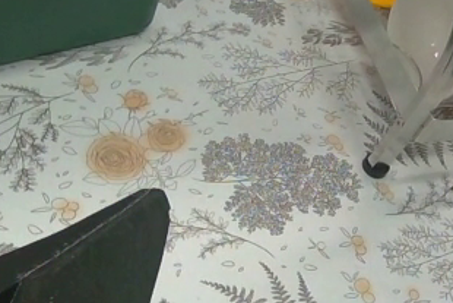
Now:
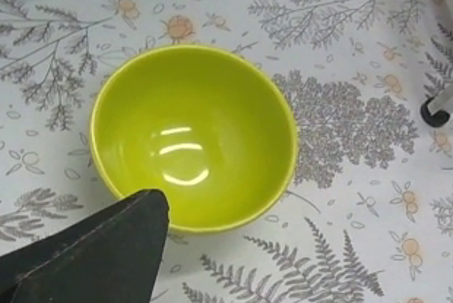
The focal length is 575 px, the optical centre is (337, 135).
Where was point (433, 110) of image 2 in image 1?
[372, 162]
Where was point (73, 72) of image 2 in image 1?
[36, 140]
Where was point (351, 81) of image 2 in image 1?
[296, 141]
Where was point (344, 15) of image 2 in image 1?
[286, 85]
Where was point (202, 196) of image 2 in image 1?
hidden
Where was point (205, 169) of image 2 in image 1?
hidden
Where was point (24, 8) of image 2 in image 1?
out of view
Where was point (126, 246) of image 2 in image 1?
on the gripper
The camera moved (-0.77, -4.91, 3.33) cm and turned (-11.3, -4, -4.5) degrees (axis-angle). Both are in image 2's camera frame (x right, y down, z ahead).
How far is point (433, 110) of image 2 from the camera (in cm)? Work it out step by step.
In image 1: (372, 162)
Lens distortion: small
Without the rotation = (372, 162) rotated by (11.3, 4, 4.5) degrees = (415, 52)
Parallax in y = 52 - 110 = -58 px
Pixels from centre = 52 - 135 = -83 px
Depth = (focal length · move down - pixels from centre · move ahead) / parallax = (575 · (-4.91) - (-83) · 3.33) / (-58) = (-2823.25 - (-276.39)) / (-58) = -2546.86 / (-58) = 43.9 cm
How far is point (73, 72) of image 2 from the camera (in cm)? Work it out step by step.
In image 1: (36, 140)
Lens distortion: small
Without the rotation = (36, 140) rotated by (11.3, 4, 4.5) degrees = (85, 5)
Parallax in y = 5 - 72 = -67 px
Pixels from centre = 5 - 135 = -130 px
Depth = (focal length · move down - pixels from centre · move ahead) / parallax = (575 · (-4.91) - (-130) · 3.33) / (-67) = (-2823.25 - (-432.9)) / (-67) = -2390.35 / (-67) = 35.7 cm
